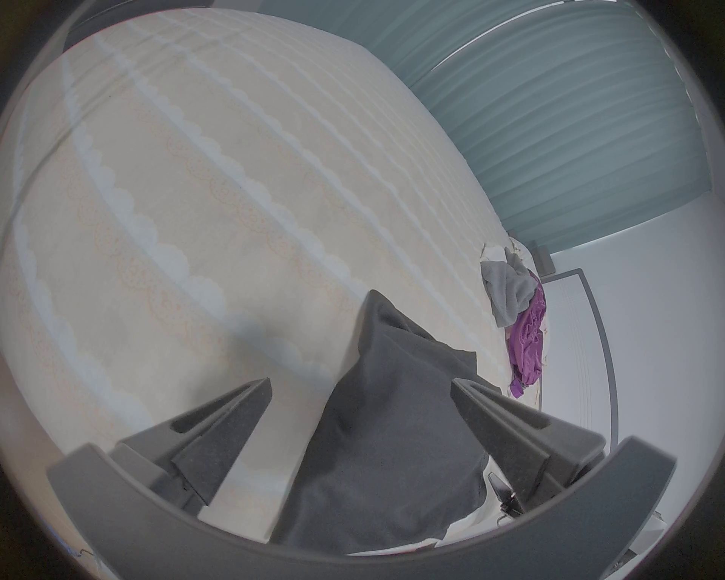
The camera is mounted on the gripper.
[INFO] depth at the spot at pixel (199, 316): 0.088 m
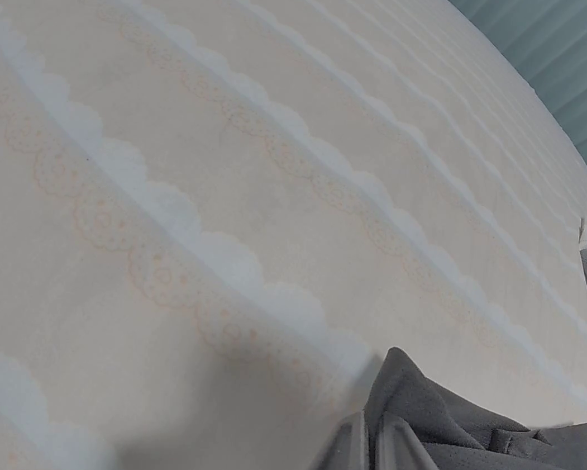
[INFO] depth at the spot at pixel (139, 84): 0.126 m
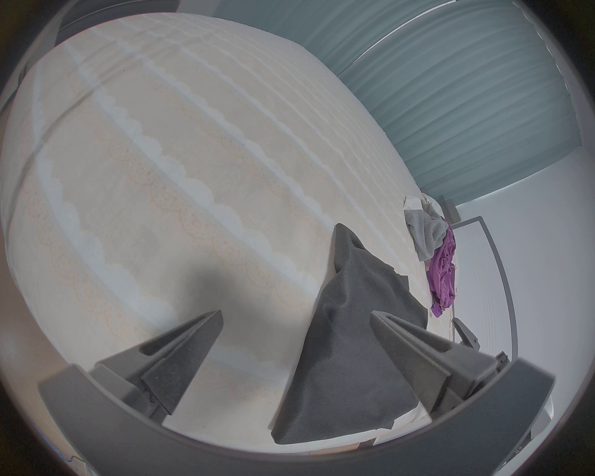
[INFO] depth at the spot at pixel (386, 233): 0.287 m
